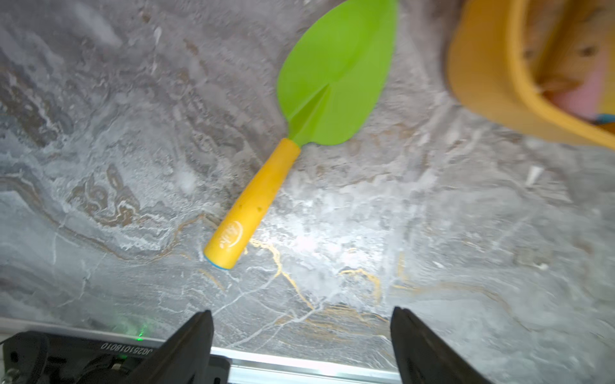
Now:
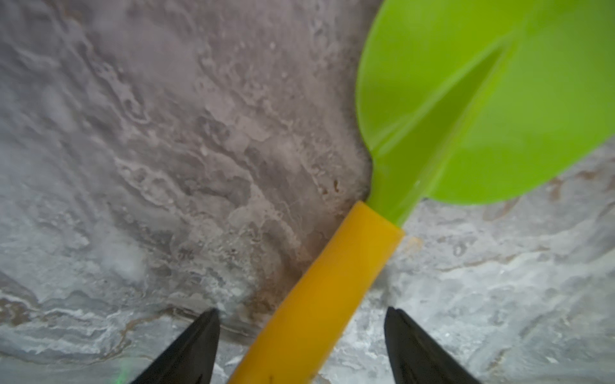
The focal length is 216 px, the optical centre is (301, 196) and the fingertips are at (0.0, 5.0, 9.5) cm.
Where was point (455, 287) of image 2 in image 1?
[350, 198]
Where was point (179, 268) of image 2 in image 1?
[210, 186]
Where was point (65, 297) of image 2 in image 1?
[153, 205]
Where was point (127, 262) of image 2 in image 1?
[187, 182]
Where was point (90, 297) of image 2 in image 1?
[165, 206]
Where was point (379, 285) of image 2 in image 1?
[309, 197]
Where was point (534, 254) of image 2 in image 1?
[383, 176]
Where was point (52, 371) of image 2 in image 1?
[129, 266]
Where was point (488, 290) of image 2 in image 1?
[369, 200]
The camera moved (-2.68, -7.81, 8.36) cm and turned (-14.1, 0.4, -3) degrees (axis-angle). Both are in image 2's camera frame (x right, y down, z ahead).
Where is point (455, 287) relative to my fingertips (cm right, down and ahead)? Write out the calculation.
Match in image 1: (350, 198)
Lens distortion: small
With the camera's turn undone = (350, 198) rotated by (14.1, -0.4, 3) degrees = (351, 147)
Shift in y = 147 − 287 = -140 px
Pixels from centre = 147 − 196 = -49 px
Depth = (focal length × move down − pixels from centre × move ahead) / shift = (216 × (-7.81) − (-49) × 8.36) / (-140) = (-1686.96 − (-409.64)) / (-140) = -1277.32 / (-140) = 9.1 cm
Right of the camera ≈ 6.5 cm
Down from the camera ≈ 3.6 cm
From the fingertips = (right, down, depth) − fingertips = (6.5, 3.6, 9.1) − (0.0, 5.0, 9.5) = (6.5, -1.4, -0.4) cm
Is that point where the fingertips would close? no
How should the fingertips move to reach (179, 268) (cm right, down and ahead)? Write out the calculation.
Match in image 1: (210, 186)
Lens distortion: small
With the camera's turn undone = (210, 186) rotated by (14.1, -0.4, 3) degrees = (206, 126)
Shift in y = 126 − 268 = -142 px
Pixels from centre = 126 − 196 = -70 px
Depth = (focal length × move down − pixels from centre × move ahead) / shift = (216 × (-7.81) − (-70) × 8.36) / (-142) = (-1686.96 − (-585.2)) / (-142) = -1101.76 / (-142) = 7.8 cm
Right of the camera ≈ -4.4 cm
Down from the camera ≈ 2.4 cm
From the fingertips = (right, down, depth) − fingertips = (-4.4, 2.4, 7.8) − (0.0, 5.0, 9.5) = (-4.4, -2.6, -1.7) cm
Is that point where the fingertips would close? no
